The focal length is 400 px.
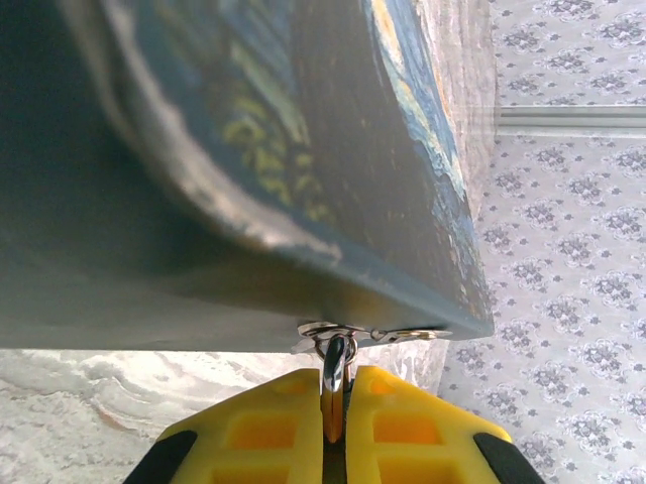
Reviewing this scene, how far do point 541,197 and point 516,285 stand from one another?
0.582 feet

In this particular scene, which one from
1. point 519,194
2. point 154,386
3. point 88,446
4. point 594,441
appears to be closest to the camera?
point 88,446

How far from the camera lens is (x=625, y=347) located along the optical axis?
595 millimetres

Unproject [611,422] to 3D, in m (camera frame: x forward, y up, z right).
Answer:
(0.572, -0.264, 0.424)

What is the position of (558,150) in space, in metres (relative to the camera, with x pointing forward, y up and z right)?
(0.747, 0.174, 0.452)

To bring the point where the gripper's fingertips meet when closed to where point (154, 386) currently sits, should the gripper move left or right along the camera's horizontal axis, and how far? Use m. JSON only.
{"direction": "left", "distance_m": 0.072}

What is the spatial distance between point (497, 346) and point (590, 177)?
0.35 metres

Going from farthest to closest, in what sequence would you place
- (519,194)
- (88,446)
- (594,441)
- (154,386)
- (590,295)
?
(519,194)
(590,295)
(594,441)
(154,386)
(88,446)

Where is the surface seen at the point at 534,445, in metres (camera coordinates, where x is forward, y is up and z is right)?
(0.604, -0.313, 0.329)

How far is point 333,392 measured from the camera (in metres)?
0.07

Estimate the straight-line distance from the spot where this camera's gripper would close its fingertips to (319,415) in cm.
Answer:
2.5

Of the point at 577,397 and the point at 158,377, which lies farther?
the point at 577,397

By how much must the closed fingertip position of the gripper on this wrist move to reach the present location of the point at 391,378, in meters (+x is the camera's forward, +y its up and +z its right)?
(-0.010, 0.006, 0.013)

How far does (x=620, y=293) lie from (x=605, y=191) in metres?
0.18

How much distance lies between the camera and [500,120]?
2.521 ft

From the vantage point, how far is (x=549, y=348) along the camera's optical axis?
0.64m

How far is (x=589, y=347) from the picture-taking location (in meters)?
0.61

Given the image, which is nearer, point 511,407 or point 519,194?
point 511,407

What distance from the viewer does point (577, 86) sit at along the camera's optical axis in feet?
2.15

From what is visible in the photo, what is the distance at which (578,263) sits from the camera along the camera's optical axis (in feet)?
2.17

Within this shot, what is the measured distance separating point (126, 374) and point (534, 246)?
2.356 feet

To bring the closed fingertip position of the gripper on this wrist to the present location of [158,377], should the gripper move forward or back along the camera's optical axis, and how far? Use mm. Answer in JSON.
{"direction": "forward", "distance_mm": 74}

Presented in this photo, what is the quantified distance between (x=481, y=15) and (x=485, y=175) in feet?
0.93

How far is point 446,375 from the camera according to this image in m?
0.69

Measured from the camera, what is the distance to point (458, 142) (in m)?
0.51

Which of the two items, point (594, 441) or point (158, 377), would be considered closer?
point (158, 377)

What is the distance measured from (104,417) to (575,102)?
0.82m
